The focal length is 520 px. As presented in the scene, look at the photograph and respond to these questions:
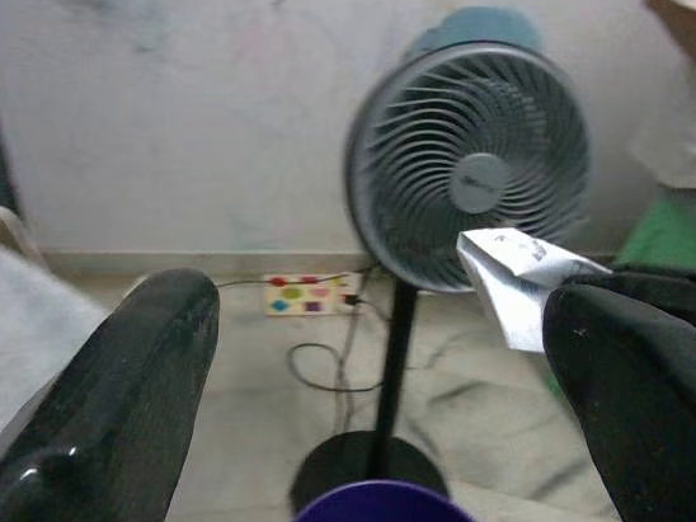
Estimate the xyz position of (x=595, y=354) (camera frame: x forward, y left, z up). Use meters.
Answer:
(0.083, -0.040, -0.015)

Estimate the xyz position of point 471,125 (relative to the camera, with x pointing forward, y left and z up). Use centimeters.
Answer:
(50.5, -12.1, 13.3)

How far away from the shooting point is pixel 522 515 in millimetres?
915

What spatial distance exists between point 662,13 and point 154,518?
99.4 cm

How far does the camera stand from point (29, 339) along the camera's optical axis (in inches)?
9.58

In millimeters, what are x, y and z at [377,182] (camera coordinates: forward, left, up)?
(514, -29, 78)

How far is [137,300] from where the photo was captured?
0.081m

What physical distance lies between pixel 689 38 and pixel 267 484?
1.001 m

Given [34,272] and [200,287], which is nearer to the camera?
[200,287]

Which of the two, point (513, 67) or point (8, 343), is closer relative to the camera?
point (8, 343)

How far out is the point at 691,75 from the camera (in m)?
0.855

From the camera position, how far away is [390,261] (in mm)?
543

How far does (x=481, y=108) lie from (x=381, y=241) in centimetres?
16.4

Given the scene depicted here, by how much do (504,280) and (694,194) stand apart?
2.597ft

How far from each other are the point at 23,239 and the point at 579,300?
338 mm

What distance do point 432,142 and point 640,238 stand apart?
708mm

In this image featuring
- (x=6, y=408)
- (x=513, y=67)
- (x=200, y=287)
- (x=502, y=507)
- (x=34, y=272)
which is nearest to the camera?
(x=200, y=287)

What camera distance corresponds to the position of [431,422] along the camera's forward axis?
1074mm

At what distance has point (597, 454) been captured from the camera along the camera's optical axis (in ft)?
0.276

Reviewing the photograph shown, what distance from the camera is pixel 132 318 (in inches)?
2.95

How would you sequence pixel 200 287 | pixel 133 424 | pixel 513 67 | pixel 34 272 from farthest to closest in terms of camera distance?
1. pixel 513 67
2. pixel 34 272
3. pixel 200 287
4. pixel 133 424

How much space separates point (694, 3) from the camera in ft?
2.419

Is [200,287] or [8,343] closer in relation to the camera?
[200,287]
